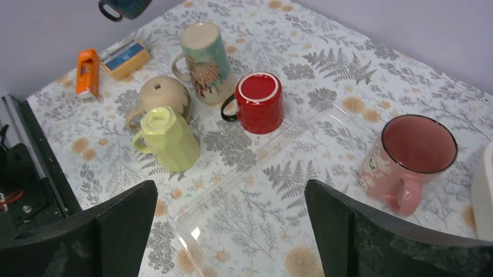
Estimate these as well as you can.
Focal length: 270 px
<question>Someone behind the camera is looking at the red mug near (257, 95). Which way should they turn their head to see the beige mug near (164, 92), right or left?</question>
<answer>left</answer>
<question>Should someone who says the red mug near (257, 95) appears left of the gripper in the wrist camera view be corrected?</question>
<answer>yes</answer>
